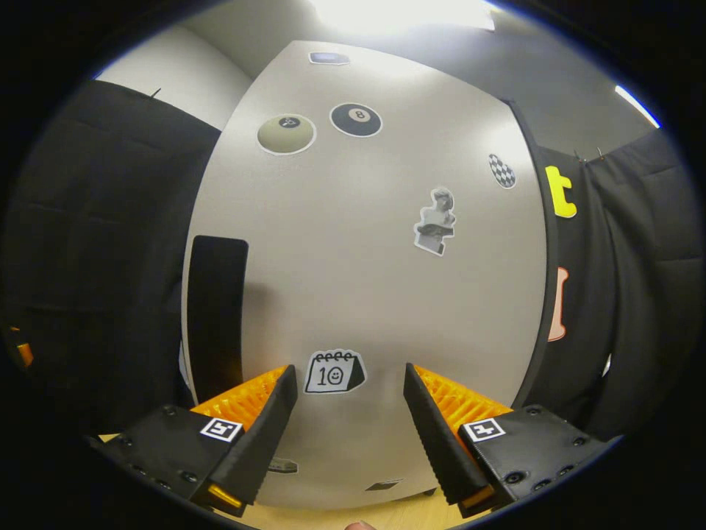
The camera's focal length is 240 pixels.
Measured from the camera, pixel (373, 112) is 17.1 cm away.
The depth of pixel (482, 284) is 18.6 cm.
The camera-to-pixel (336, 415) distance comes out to 14.5 cm.
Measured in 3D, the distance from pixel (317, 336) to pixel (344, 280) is 4.7 cm.
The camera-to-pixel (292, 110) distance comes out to 15.2 cm.
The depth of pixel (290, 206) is 14.6 cm.
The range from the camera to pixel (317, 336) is 14.6 cm.
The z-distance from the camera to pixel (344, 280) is 15.3 cm.
